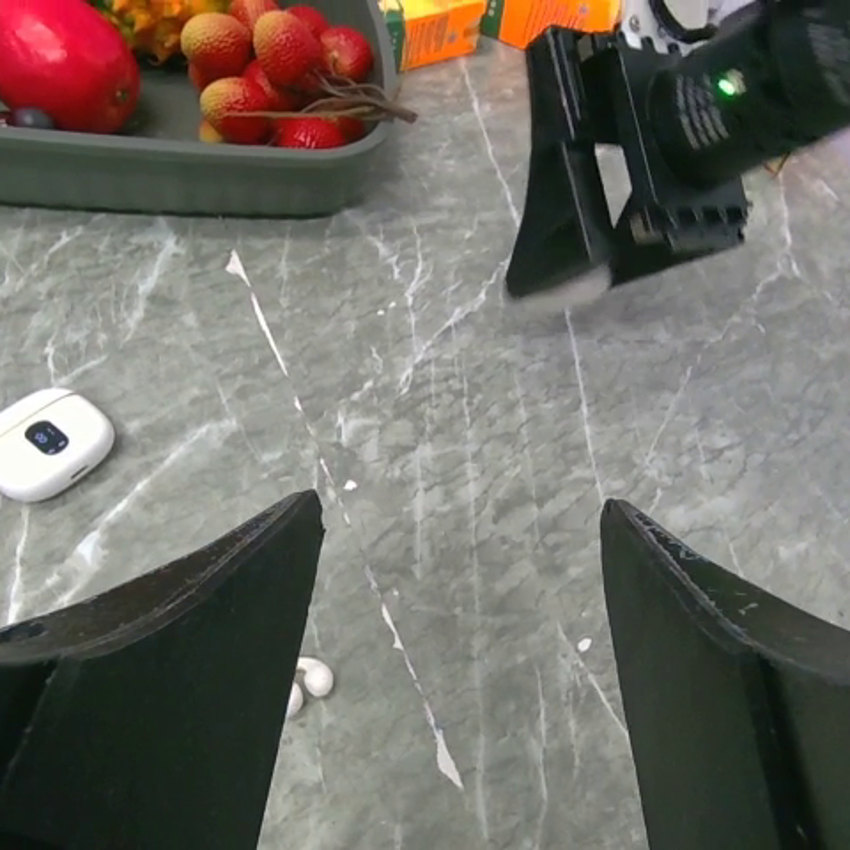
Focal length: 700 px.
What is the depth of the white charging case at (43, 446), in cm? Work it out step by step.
Real size: about 4.5 cm
Edges: (13, 404), (70, 484)
Apparent size = sqrt((70 - 13)^2 + (484 - 404)^2) = 98 px
Depth = focal length * real size / apparent size = 700 * 4.5 / 98 = 32.1 cm
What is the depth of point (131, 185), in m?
0.391
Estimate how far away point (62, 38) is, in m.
0.381
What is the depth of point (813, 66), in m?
0.236
